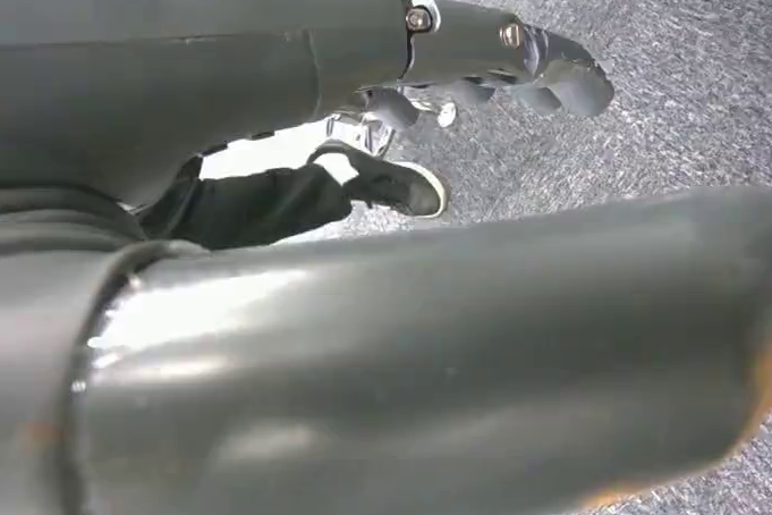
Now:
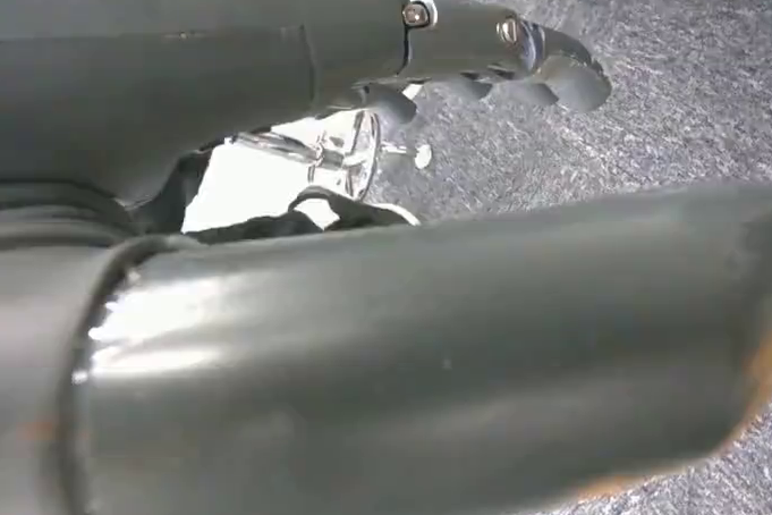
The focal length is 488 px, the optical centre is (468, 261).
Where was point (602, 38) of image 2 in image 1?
out of view
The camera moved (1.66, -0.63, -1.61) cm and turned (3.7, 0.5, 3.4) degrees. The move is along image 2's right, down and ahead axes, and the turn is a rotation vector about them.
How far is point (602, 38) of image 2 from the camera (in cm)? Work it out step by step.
In image 1: out of view, so can't triangulate
Depth ≈ 51.1 cm
